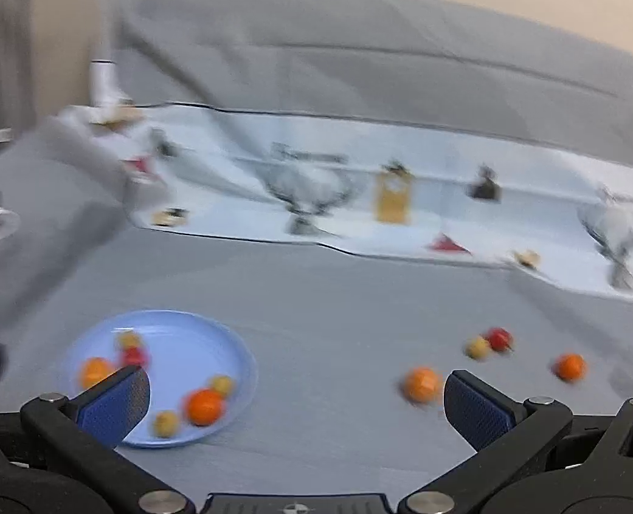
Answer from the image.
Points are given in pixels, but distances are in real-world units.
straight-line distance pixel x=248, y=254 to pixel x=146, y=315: 22.5 centimeters.
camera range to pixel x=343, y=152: 78.8 centimeters.
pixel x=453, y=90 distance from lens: 73.2 centimeters.
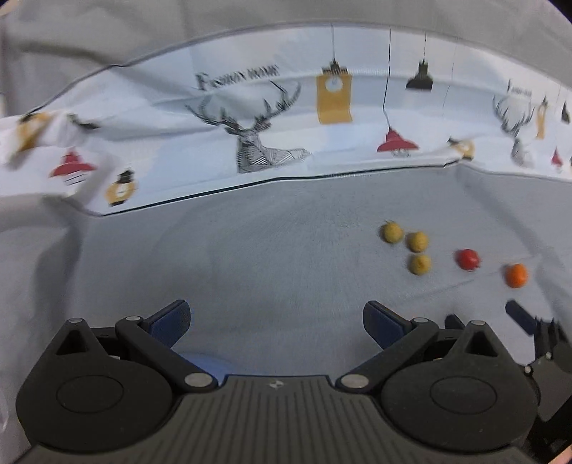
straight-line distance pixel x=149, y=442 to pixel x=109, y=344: 5.8 centimeters.
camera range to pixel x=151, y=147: 41.3 centimeters.
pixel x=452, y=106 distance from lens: 39.8 centimeters.
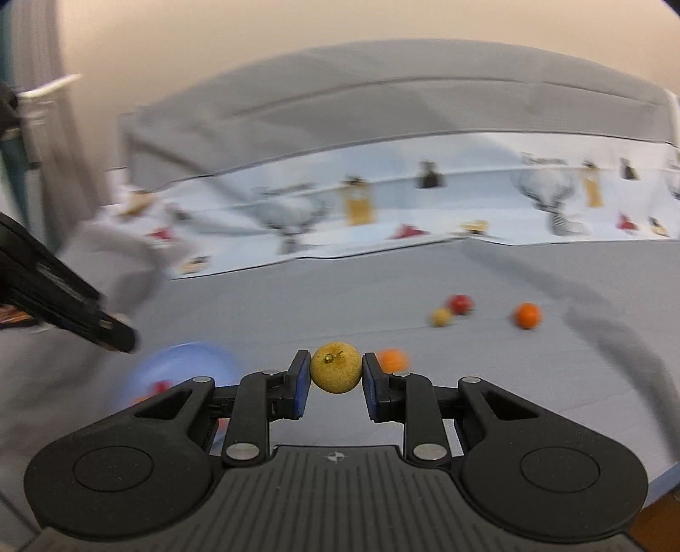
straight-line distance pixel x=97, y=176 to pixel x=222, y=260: 73.6 centimeters.
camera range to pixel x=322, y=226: 71.3 centimeters.
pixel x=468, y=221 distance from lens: 63.0 centimeters.
